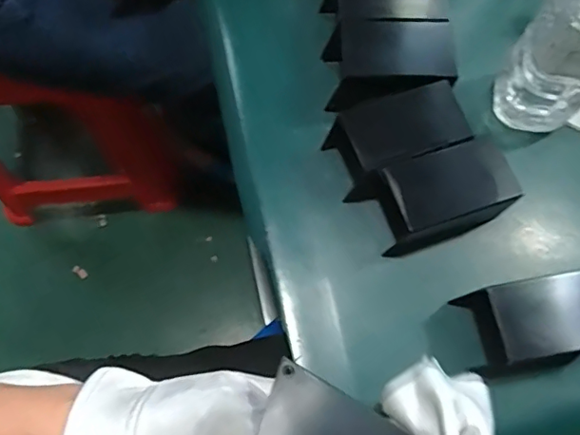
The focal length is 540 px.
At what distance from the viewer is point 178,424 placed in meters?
0.30

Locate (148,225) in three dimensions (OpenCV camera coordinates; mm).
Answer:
(-317, 18, 1206)

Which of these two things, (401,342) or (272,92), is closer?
(401,342)

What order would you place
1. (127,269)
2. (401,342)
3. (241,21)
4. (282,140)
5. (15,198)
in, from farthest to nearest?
(127,269) → (15,198) → (241,21) → (282,140) → (401,342)

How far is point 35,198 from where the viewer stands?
1086mm

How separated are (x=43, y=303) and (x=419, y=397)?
1.04 metres

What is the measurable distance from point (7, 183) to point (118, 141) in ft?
0.79

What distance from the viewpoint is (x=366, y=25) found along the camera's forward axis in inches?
18.61

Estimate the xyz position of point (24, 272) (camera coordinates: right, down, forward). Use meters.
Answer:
(-0.579, 0.119, 1.169)

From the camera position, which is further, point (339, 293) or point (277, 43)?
point (277, 43)

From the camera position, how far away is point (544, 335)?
0.37 metres

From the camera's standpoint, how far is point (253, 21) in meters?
0.53

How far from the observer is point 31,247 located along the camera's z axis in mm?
1180

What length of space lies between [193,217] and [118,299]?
24.3cm

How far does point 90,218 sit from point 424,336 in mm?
956

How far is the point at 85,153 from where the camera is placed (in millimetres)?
1200

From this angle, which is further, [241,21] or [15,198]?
[15,198]

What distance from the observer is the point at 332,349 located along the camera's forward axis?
1.398 feet

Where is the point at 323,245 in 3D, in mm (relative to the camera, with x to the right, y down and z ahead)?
(28, 23, 447)

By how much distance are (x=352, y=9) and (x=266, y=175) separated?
0.16 m

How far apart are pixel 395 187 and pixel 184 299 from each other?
852mm

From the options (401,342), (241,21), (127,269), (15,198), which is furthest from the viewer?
(127,269)

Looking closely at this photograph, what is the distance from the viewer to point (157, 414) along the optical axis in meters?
0.31
